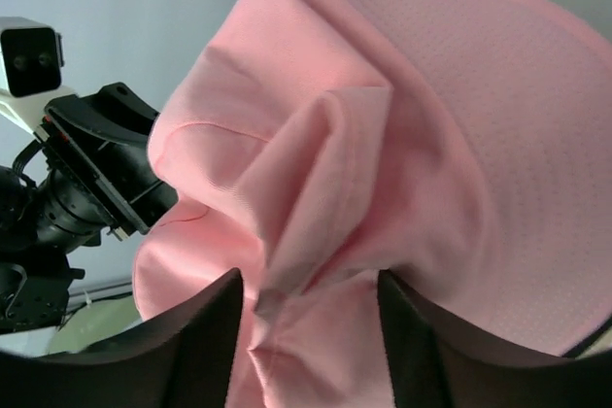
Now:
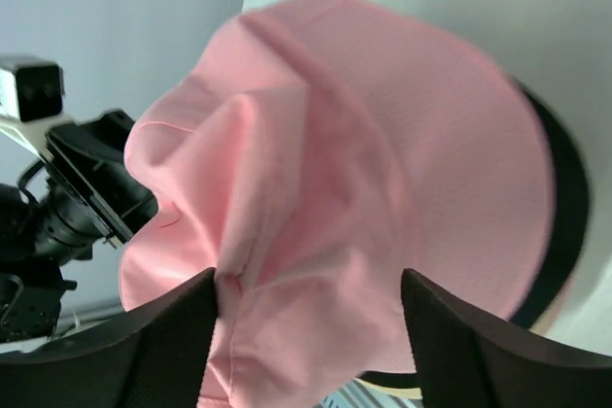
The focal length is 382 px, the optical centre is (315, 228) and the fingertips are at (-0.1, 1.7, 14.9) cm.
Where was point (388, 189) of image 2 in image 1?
[465, 188]
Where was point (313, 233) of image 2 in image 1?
[373, 240]
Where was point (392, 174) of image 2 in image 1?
[472, 173]
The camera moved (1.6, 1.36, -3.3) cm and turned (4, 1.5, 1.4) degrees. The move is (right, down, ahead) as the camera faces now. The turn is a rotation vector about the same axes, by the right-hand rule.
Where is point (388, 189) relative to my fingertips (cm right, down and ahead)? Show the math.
In image 1: (465, 188)
Lens distortion: small
Corrected for the turn = (465, 188) rotated by (-4, -1.5, -1.4) degrees = (452, 212)
Parallax in x = 452 − 388 = 64 px
Pixels from centre = 452 − 315 = 137 px
Depth = (focal length × move right − pixels from centre × move ahead) / parallax = (382 × 1.6 − 137 × (-3.3)) / 64 = (611.2 − (-452.1)) / 64 = 1063.3 / 64 = 16.6 cm
Right of the camera = (x − centre x) × depth / focal length = (388 − 315) × 16.6 / 382 = 3.2 cm
Down from the camera = (y − centre y) × depth / focal length = (189 − 228) × 16.6 / 382 = -1.7 cm
From the fingertips = (right, down, depth) − fingertips = (3.2, -1.7, 16.6) − (-0.1, 1.7, 14.9) = (3.3, -3.4, 1.7) cm
Would closing now pinch that exact spot? no
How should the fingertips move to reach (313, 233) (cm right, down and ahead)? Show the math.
In image 1: (373, 240)
Lens distortion: small
Corrected for the turn = (373, 240) rotated by (-4, -1.5, -1.4) degrees = (364, 265)
Parallax in x = 364 − 313 = 51 px
Pixels from centre = 364 − 315 = 49 px
Depth = (focal length × move right − pixels from centre × move ahead) / parallax = (382 × 1.6 − 49 × (-3.3)) / 51 = (611.2 − (-161.7)) / 51 = 772.9 / 51 = 15.2 cm
Right of the camera = (x − centre x) × depth / focal length = (313 − 315) × 15.2 / 382 = -0.1 cm
Down from the camera = (y − centre y) × depth / focal length = (233 − 228) × 15.2 / 382 = 0.2 cm
From the fingertips = (right, down, depth) − fingertips = (-0.1, 0.2, 15.2) − (-0.1, 1.7, 14.9) = (0.0, -1.5, 0.3) cm
Would closing now pinch that exact spot? maybe
